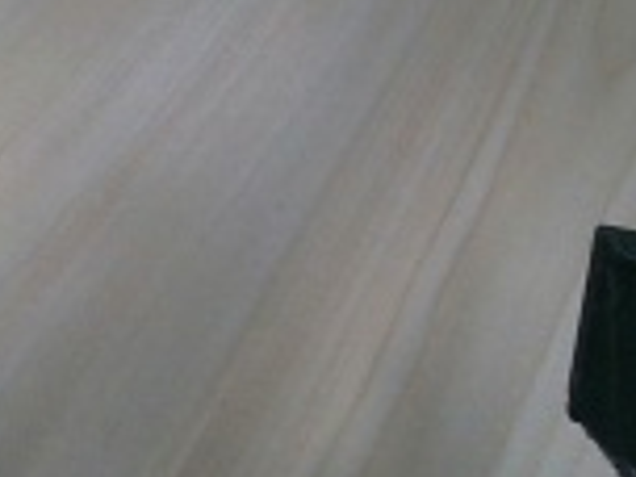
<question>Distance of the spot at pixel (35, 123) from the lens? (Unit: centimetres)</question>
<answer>17.3 centimetres.</answer>
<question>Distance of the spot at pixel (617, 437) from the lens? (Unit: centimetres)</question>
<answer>9.8 centimetres.</answer>
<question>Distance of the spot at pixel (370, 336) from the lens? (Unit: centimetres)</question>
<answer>15.6 centimetres.</answer>
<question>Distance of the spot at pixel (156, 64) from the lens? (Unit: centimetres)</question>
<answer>18.1 centimetres.</answer>
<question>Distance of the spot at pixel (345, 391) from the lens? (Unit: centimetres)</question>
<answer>15.2 centimetres.</answer>
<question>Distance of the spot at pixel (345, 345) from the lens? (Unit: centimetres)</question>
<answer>15.5 centimetres.</answer>
